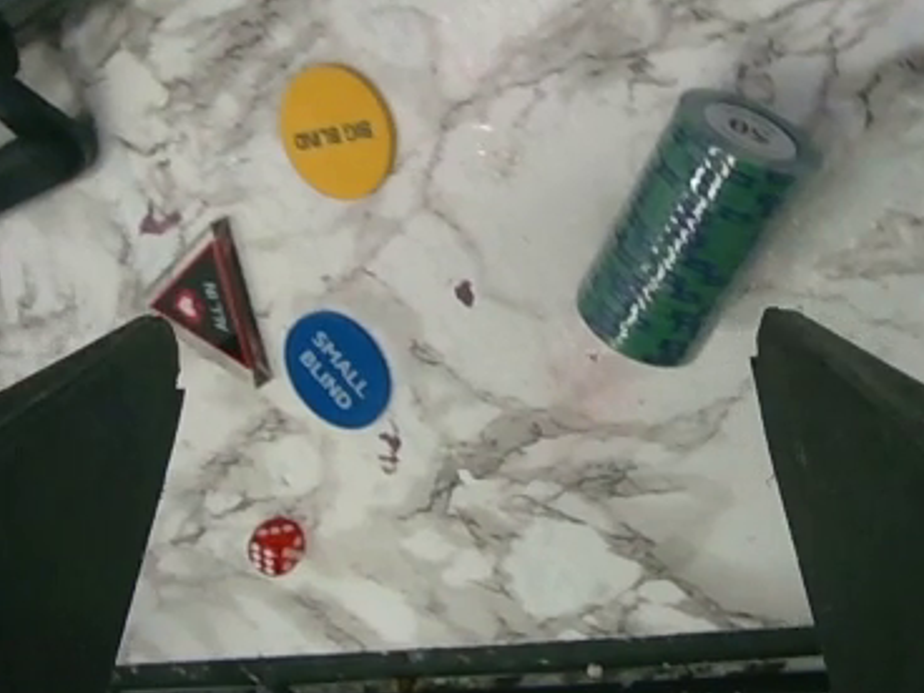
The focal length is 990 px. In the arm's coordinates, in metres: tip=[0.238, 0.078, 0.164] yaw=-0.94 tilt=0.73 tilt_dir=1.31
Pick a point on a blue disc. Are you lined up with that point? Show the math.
Blue disc: at (337, 372)
Spot straight below the gripper: (710, 155)
Gap right in the image ≈ -0.154 m
Gap up in the image ≈ -0.113 m
Image right, in the arm's axes = (cos(yaw), sin(yaw)) = (cos(-0.94), sin(-0.94)) = (0.590, -0.808)
Image up, in the arm's axes = (-sin(yaw), cos(yaw)) = (0.808, 0.590)
Move = gap right × image right + gap up × image up = -0.154 × (0.590, -0.808) + (-0.113) × (0.808, 0.590) = (-0.182, 0.058) m
Goal = tip + move = (0.238, 0.078) + (-0.182, 0.058) = (0.056, 0.136) m
Length of the move = √((-0.182)² + 0.058²) = 0.191 m
Lined up (within 0.02 m)? 0.191 ≥ 0.02, so no
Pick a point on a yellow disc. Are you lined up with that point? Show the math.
Yellow disc: at (337, 134)
Spot straight below the gripper: (710, 155)
Gap right in the image ≈ -0.143 m
Gap up in the image ≈ -0.017 m, after correcting for the viewing angle (in raw pixels, the point is above the landing spot)
Image right, in the arm's axes = (cos(yaw), sin(yaw)) = (cos(-0.94), sin(-0.94)) = (0.590, -0.808)
Image up, in the arm's axes = (-sin(yaw), cos(yaw)) = (0.808, 0.590)
Move = gap right × image right + gap up × image up = -0.143 × (0.590, -0.808) + (-0.017) × (0.808, 0.590) = (-0.098, 0.106) m
Goal = tip + move = (0.238, 0.078) + (-0.098, 0.106) = (0.140, 0.184) m
Length of the move = √((-0.098)² + 0.106²) = 0.144 m
Lined up (within 0.02 m)? 0.144 ≥ 0.02, so no
